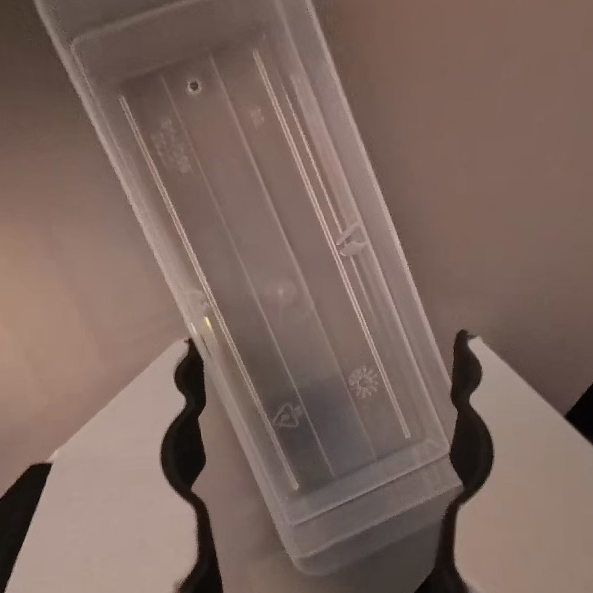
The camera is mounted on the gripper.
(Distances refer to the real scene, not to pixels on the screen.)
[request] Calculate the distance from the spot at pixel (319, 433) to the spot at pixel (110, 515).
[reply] 99 millimeters
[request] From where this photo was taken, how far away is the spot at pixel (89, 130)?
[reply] 170 millimeters
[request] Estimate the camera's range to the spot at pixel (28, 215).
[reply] 167 millimeters
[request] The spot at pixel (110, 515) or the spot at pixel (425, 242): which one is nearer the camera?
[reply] The spot at pixel (110, 515)
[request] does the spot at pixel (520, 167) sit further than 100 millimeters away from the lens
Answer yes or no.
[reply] Yes
